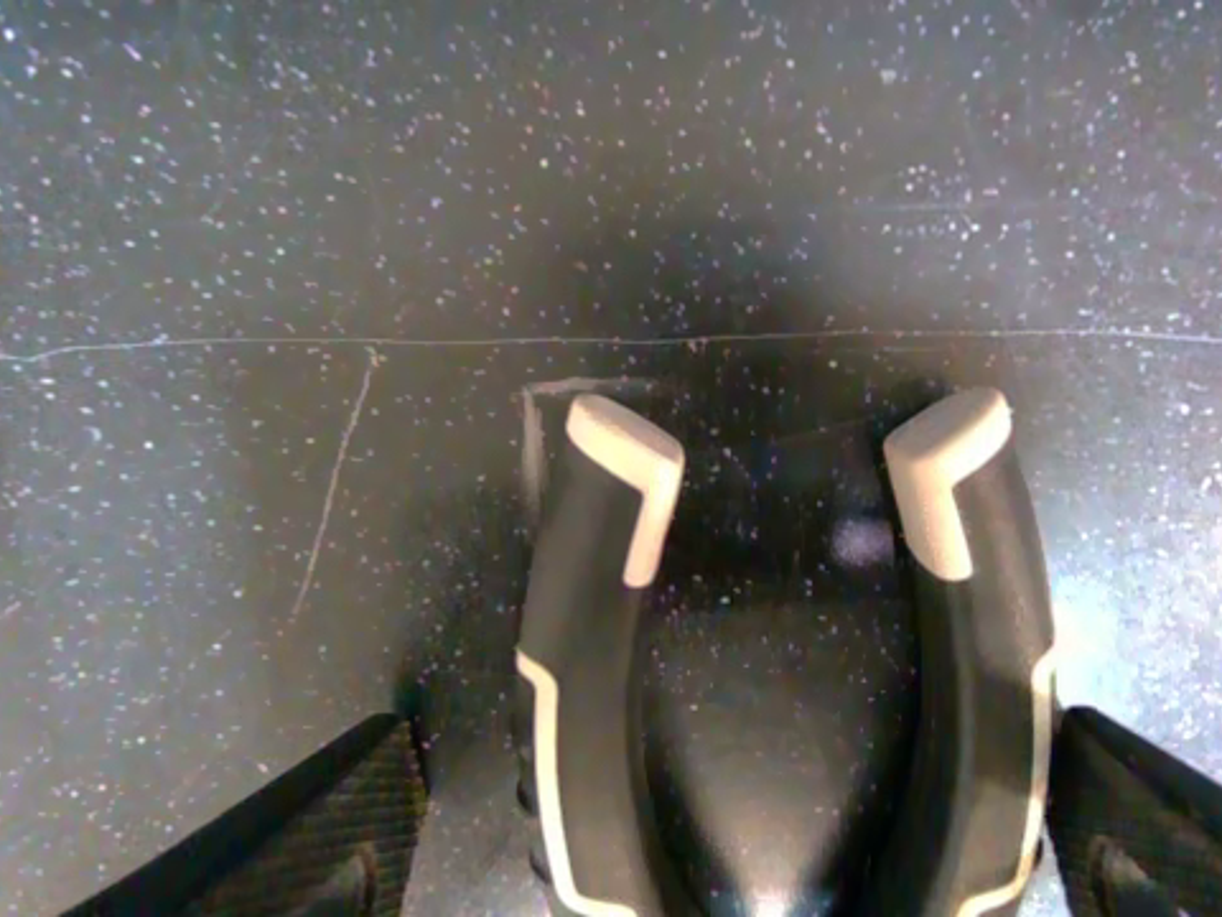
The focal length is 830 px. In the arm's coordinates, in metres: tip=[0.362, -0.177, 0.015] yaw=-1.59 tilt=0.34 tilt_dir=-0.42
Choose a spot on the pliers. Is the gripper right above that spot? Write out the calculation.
Pliers: pixel (596, 612)
Where the gripper would land: (714, 754)
Gap right in the picture ~ -0.012 m
Gap up in the picture ~ 0.023 m
Picture right, in the arm's axes = (cos(yaw), sin(yaw)) = (cos(-1.59), sin(-1.59)) = (-0.019, -1.000)
Picture up, in the arm's axes = (-sin(yaw), cos(yaw)) = (1.000, -0.019)
Move = gap right * picture right + gap up * picture up = -0.012 * (-0.019, -1.000) + 0.023 * (1.000, -0.019) = (0.023, 0.012) m
Goal = tip + move = (0.362, -0.177) + (0.023, 0.012) = (0.385, -0.165) m
Length of the move = sqrt(0.023**2 + 0.012**2) = 0.026 m
Lined up (within 0.02 m)? 0.026 >= 0.02, so no
